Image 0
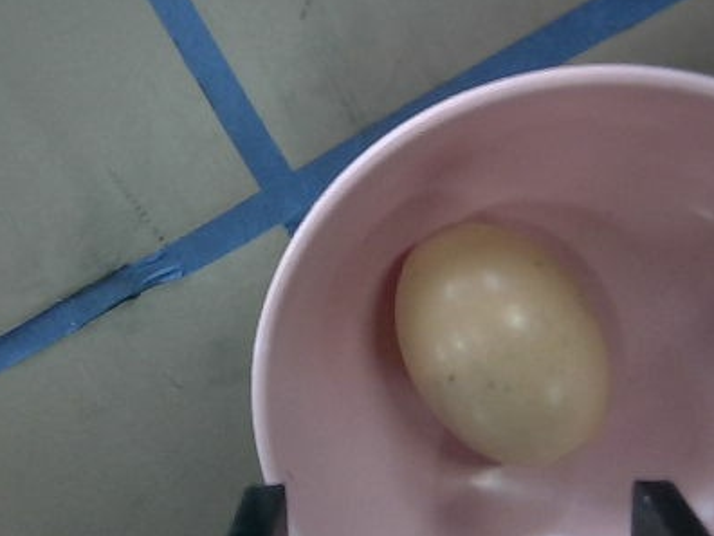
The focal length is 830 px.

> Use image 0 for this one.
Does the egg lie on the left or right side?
right
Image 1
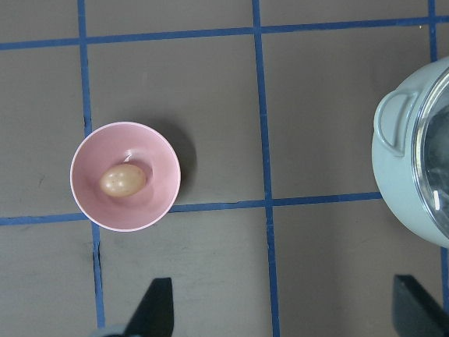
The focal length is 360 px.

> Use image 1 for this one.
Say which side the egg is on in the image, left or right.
left
